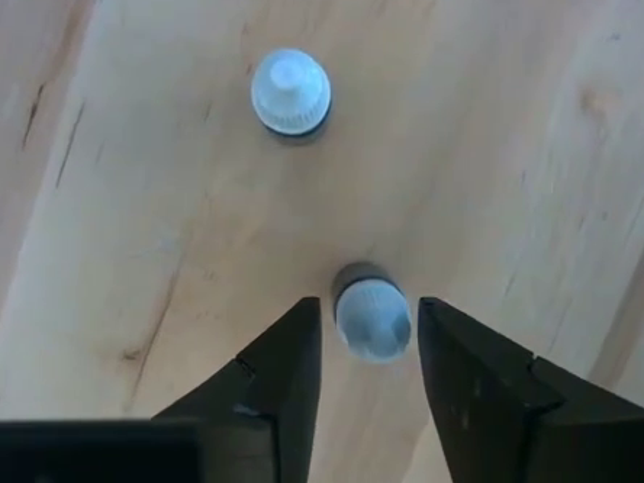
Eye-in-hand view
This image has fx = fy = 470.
**Could you estimate how far the point at (x=76, y=39) is from the camera?**
0.134 meters

**i need the depth for the point at (x=435, y=226)**
0.141 meters

**How far is the point at (x=580, y=300) to the point at (x=76, y=39)?**
0.167 meters

**Estimate the real-world distance between the point at (x=530, y=282) and the point at (x=224, y=253).**
0.093 meters

**What's the depth to the point at (x=224, y=253)?**
0.141 meters

**Looking at this photo, what's the depth of the point at (x=580, y=300)?**
0.144 meters

**i need the depth for the point at (x=10, y=47)**
0.134 meters

